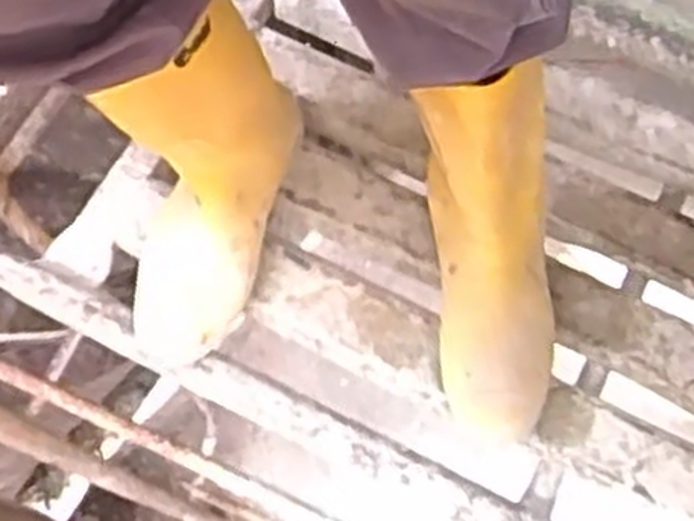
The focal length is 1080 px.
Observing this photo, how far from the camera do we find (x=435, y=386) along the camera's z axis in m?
0.987

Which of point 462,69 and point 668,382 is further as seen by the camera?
point 668,382

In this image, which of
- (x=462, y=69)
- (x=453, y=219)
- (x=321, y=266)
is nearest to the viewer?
(x=462, y=69)

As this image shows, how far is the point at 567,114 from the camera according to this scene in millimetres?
1070

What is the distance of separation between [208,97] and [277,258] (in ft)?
0.787

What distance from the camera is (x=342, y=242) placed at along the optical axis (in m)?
1.043

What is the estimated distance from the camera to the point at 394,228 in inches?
40.72

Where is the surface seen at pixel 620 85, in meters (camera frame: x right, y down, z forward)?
(0.285, -0.182, 1.098)

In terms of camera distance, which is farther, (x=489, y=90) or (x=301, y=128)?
(x=301, y=128)

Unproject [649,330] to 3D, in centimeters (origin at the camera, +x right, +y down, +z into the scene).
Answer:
(27.9, 6.5, 98.4)

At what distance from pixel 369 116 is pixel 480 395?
31.8 cm

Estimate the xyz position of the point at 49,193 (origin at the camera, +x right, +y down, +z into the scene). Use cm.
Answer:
(-52.0, -12.1, 196.5)

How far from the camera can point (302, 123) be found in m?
1.060

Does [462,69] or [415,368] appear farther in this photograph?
[415,368]

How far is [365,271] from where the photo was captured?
3.388 ft

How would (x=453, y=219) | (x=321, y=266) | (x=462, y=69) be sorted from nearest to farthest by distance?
(x=462, y=69) → (x=453, y=219) → (x=321, y=266)

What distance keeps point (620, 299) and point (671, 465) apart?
0.511 feet

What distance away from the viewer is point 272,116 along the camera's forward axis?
0.939 m

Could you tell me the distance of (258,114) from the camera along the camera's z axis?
2.954ft

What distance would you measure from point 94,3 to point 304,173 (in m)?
0.402

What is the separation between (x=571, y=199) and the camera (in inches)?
40.33

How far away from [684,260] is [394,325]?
281 millimetres

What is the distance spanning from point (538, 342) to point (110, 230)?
1.372 feet
